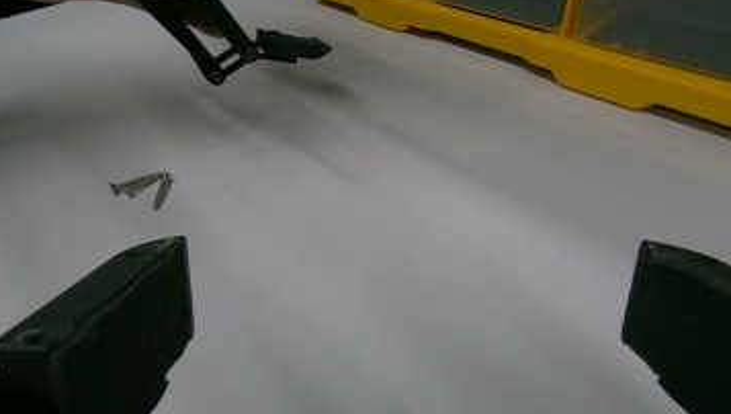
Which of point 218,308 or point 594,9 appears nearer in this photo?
point 218,308

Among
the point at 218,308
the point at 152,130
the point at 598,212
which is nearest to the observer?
the point at 218,308

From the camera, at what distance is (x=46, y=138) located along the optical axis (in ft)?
0.974

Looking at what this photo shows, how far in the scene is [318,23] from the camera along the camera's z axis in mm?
402

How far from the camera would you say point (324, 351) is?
167mm

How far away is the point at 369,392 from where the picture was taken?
0.154 m

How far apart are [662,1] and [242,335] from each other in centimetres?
26.9

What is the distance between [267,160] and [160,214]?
64 mm

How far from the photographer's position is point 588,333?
163mm

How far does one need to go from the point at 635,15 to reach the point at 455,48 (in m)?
0.124

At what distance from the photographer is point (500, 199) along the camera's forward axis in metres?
0.218

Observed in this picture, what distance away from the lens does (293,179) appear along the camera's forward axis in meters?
0.244

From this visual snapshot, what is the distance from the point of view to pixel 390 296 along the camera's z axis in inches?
7.20

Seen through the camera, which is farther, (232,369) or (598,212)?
(598,212)

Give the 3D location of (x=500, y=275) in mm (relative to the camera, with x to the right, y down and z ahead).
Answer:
(56, 29, 186)

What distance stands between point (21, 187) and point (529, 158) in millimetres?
292

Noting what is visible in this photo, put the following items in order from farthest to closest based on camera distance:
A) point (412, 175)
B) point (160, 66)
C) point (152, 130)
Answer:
point (160, 66), point (152, 130), point (412, 175)

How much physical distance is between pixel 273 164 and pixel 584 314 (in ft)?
0.570

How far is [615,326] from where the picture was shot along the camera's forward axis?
6.47 inches

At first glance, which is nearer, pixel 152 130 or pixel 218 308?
pixel 218 308

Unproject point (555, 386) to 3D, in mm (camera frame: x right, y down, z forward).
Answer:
(65, 61, 150)

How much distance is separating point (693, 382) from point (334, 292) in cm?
13.0

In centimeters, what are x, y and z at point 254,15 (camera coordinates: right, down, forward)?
(-10.6, -18.4, 42.9)
